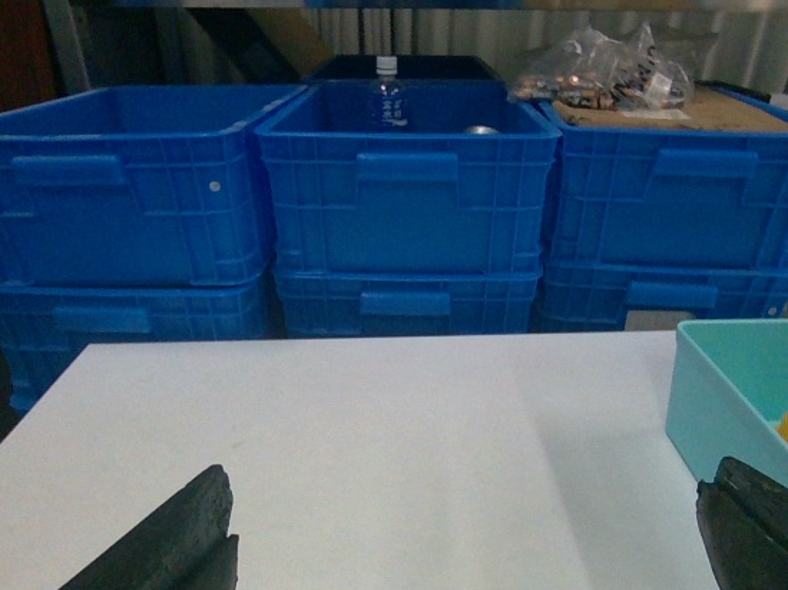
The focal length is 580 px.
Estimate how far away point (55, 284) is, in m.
0.62
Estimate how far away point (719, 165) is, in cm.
60.7
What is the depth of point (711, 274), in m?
0.68
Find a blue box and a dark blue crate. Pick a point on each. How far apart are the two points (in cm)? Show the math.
Blue box: at (434, 199), depth ~ 61.0 cm
Dark blue crate: at (324, 305), depth ~ 67.5 cm
Difference across the image ~ 16.6 cm
Depth difference = 67.5 - 61.0 = 6.5 cm
Total distance = sqrt(difference across the image**2 + depth difference**2) = sqrt(16.6**2 + 6.5**2) = 17.8 cm
